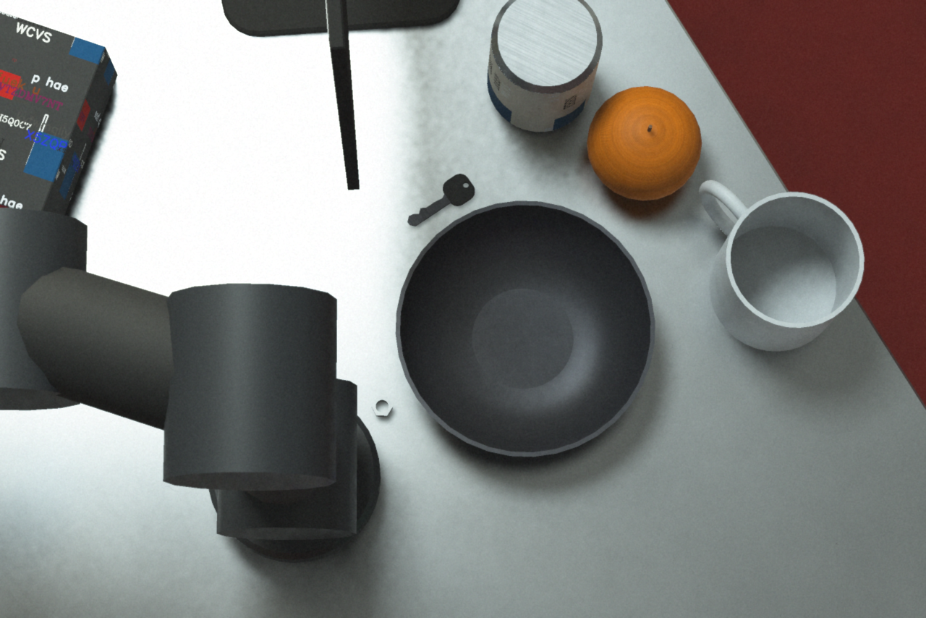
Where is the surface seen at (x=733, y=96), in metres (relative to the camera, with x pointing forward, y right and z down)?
(2.538, 0.279, -0.219)

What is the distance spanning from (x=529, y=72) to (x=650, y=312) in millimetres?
183

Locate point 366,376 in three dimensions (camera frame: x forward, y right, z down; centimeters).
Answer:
(169.5, -6.7, 4.7)

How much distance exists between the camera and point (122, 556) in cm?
167.0

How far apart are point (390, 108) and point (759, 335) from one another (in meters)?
0.305

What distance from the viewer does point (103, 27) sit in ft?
5.695

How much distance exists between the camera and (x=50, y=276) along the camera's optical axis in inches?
51.02

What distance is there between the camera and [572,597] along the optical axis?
5.480 feet

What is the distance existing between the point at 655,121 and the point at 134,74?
37.0 centimetres

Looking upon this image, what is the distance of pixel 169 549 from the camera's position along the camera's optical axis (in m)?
1.671

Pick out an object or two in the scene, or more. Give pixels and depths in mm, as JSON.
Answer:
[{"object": "nut", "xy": [377, 401], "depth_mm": 1685}, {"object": "mug", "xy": [781, 266], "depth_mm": 1710}]

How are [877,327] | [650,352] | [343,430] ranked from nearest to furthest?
[343,430] → [650,352] → [877,327]

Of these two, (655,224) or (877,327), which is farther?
(877,327)

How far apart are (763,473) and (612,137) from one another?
254mm

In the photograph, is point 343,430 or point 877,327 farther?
point 877,327

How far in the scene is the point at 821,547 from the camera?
1679mm

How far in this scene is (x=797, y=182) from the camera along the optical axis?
8.277 feet

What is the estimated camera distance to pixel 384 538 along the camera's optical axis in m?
1.675
